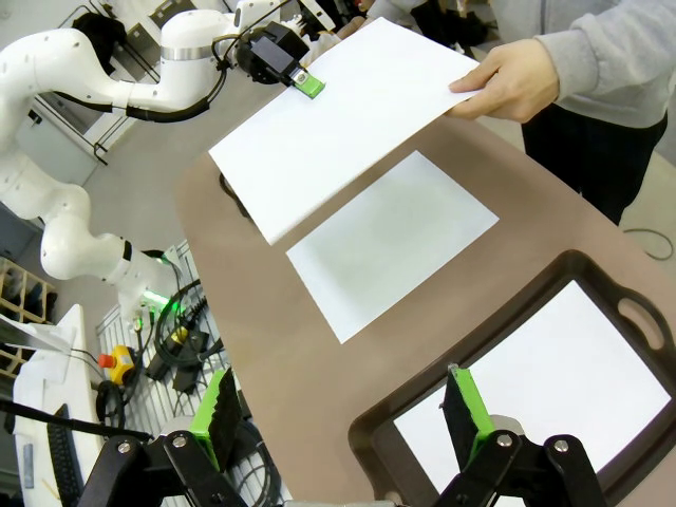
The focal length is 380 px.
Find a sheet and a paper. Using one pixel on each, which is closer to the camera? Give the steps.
Sheet: at (566, 375), depth ≈ 38.8 cm
Paper: at (386, 242), depth ≈ 59.0 cm
Comparison: 38.8 < 59.0
Closer to the camera: sheet
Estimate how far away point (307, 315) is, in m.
0.591
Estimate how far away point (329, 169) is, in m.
0.400
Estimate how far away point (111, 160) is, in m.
3.574
